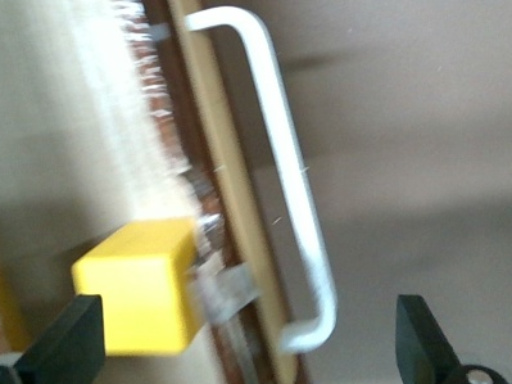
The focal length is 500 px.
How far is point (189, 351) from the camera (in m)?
0.25
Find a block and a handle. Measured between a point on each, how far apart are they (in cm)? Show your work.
Block: at (137, 267), depth ≈ 19.8 cm
Handle: at (302, 337), depth ≈ 23.9 cm
Gap in the image plane ≈ 8.1 cm
Depth gap = 23.9 - 19.8 = 4.1 cm
Total distance = sqrt(gap in the image plane^2 + depth gap^2) = sqrt(8.1^2 + 4.1^2) = 9.1 cm
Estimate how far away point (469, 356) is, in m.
0.38
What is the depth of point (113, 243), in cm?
21.9
